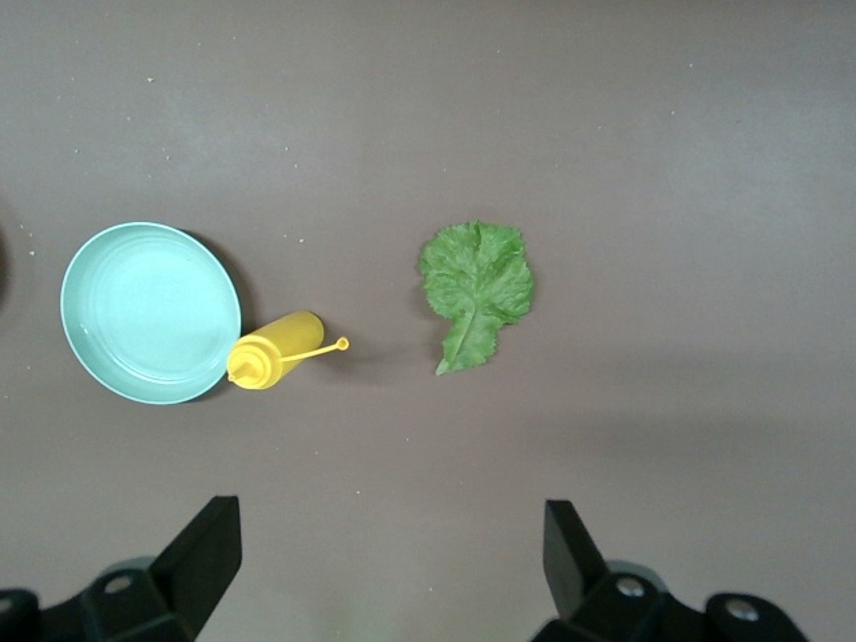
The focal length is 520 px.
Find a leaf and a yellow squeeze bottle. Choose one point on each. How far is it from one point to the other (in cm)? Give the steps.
Leaf: pixel (474, 268), depth ≈ 53.7 cm
Yellow squeeze bottle: pixel (269, 353), depth ≈ 43.0 cm
Difference in the image plane ≈ 19.7 cm
Depth difference = 53.7 - 43.0 = 10.7 cm
Distance = sqrt(difference in the image plane^2 + depth difference^2) = sqrt(19.7^2 + 10.7^2) = 22.4 cm
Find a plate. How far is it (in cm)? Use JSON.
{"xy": [150, 308], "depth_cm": 57.2}
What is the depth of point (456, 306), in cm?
53.6
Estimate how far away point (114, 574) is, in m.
0.108
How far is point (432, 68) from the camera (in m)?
0.517
